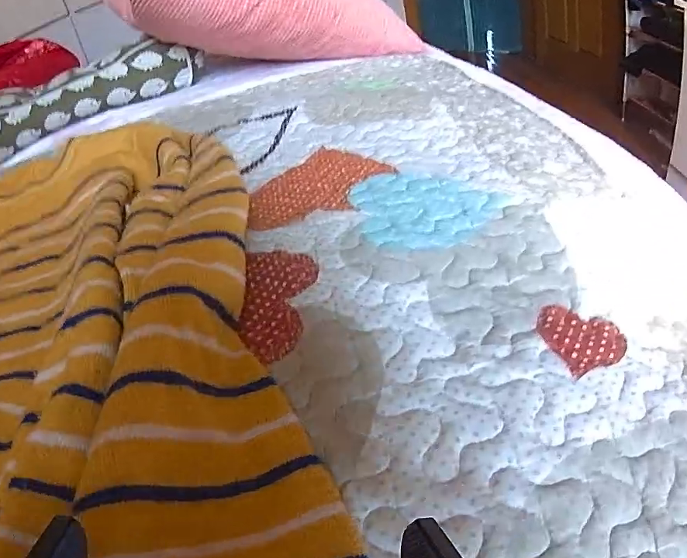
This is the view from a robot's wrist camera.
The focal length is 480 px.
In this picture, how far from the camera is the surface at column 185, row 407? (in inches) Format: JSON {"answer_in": 5.8}
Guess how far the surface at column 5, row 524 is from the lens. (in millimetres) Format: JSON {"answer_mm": 109}
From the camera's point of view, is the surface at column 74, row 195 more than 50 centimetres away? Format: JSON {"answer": false}
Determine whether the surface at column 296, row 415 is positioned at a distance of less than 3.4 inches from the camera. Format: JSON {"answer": false}
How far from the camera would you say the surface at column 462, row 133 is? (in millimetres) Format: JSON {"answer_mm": 361}
